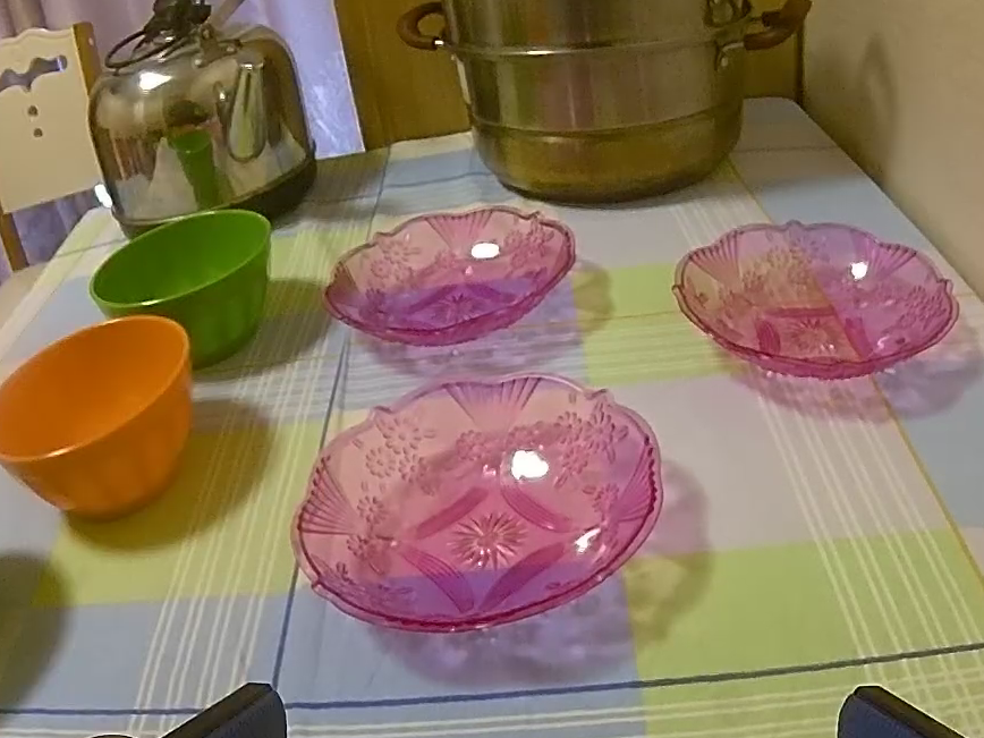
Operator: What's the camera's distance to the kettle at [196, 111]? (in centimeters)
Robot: 70
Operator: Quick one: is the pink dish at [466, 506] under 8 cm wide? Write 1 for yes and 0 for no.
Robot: 0
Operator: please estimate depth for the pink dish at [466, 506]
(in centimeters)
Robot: 47
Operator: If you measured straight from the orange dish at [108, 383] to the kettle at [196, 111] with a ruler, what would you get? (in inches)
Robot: 13
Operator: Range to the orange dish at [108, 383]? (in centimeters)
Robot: 54
